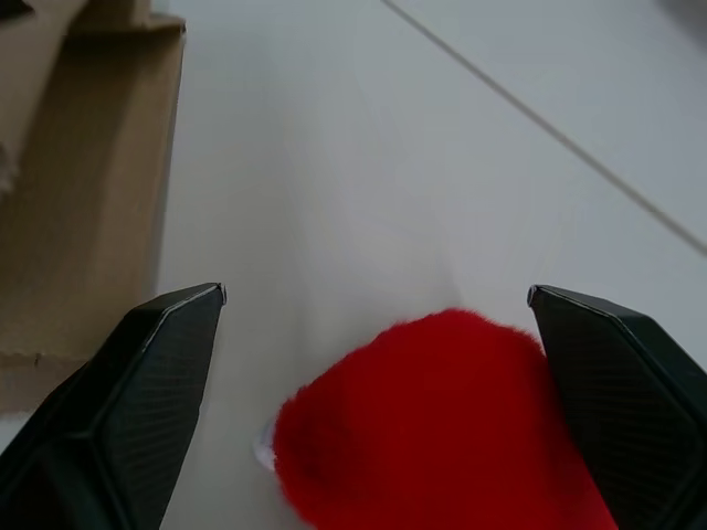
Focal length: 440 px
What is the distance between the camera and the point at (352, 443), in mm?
78
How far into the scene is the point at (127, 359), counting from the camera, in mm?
61
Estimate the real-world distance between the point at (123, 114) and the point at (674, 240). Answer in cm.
20.2
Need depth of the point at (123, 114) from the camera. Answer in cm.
13.3
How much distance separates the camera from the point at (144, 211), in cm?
12.1
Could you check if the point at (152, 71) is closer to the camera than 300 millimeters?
Yes.
